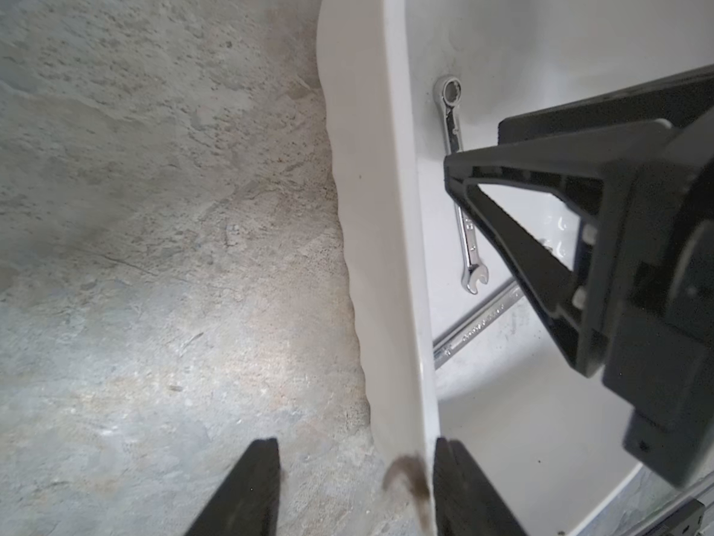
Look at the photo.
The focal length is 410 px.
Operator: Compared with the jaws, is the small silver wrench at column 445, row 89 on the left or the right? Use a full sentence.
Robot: Relative to my fingers, the small silver wrench at column 445, row 89 is on my right.
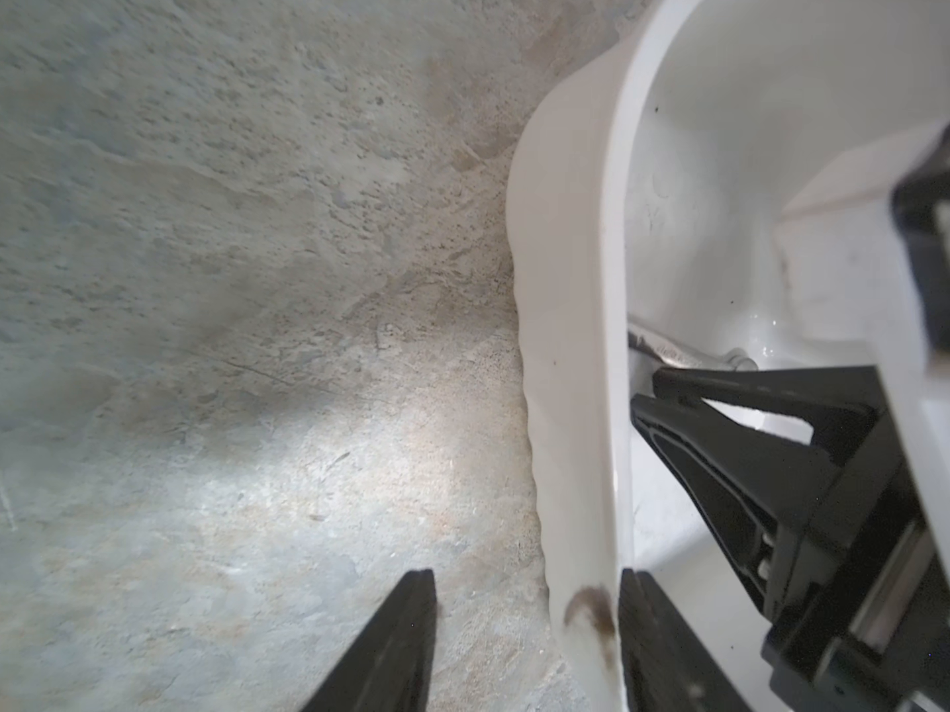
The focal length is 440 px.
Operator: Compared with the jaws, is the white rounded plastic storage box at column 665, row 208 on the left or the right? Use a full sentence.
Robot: Relative to my fingers, the white rounded plastic storage box at column 665, row 208 is on my right.
